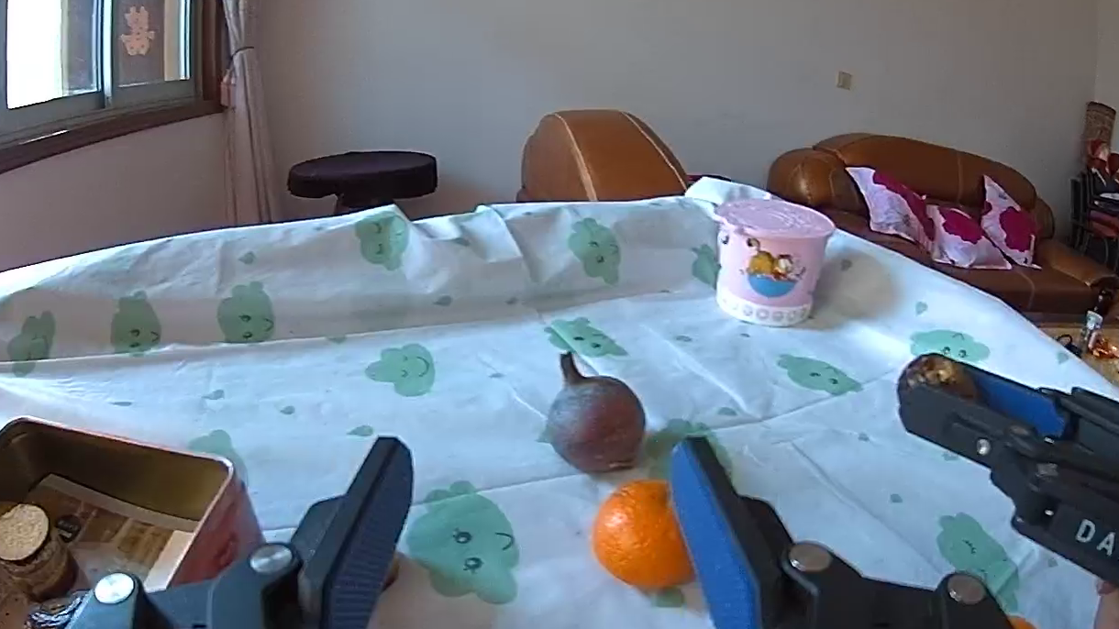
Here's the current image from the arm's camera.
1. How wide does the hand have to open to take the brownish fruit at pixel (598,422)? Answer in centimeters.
4.4cm
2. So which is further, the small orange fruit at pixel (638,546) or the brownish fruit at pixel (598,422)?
the brownish fruit
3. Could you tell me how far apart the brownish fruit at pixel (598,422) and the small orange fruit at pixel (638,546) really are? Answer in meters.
0.071m
